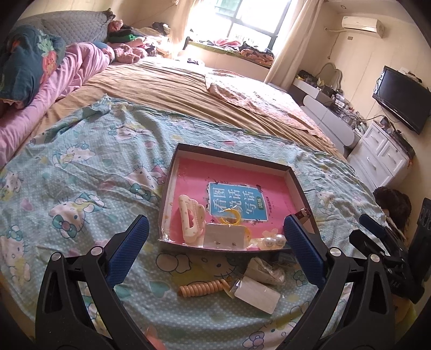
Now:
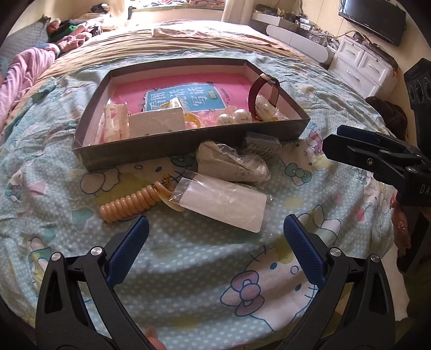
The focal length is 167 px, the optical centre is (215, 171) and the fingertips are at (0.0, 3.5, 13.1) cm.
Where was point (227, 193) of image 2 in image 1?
[261, 292]
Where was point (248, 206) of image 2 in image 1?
[270, 300]
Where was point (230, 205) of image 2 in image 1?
[261, 299]
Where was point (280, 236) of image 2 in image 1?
[281, 316]
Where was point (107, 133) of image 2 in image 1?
[187, 232]
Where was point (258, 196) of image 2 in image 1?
[276, 294]
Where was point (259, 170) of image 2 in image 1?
[280, 278]
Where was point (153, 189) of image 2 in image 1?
[220, 283]
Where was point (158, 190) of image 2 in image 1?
[223, 284]
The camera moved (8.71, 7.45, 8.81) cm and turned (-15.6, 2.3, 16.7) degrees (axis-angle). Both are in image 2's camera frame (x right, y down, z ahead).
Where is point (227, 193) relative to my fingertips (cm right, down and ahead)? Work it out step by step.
Same point in image 1: (261, 292)
Lens distortion: too large to triangulate
Depth by eye ~ 13.9 cm
Right of the camera = (x - centre x) * depth / focal length = (227 - 215) * 13.9 / 167 = 1.0 cm
Down from the camera = (y - centre y) * depth / focal length = (193 - 171) * 13.9 / 167 = 1.8 cm
Offset = (right, down, depth) - fingertips = (1.0, 1.8, 13.9) - (0.0, 3.5, 13.1) = (1.0, -1.7, 0.8) cm
If I closed now, would that point be between the fingertips? maybe
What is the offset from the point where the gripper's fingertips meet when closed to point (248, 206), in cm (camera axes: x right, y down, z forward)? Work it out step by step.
Same point in image 1: (270, 300)
Lens distortion: too large to triangulate
Depth by eye ~ 13.2 cm
Right of the camera = (x - centre x) * depth / focal length = (248 - 215) * 13.2 / 167 = 2.6 cm
Down from the camera = (y - centre y) * depth / focal length = (206 - 171) * 13.2 / 167 = 2.8 cm
Offset = (right, down, depth) - fingertips = (2.6, 2.8, 13.2) - (0.0, 3.5, 13.1) = (2.6, -0.7, 0.1) cm
If I closed now, would that point be between the fingertips? maybe
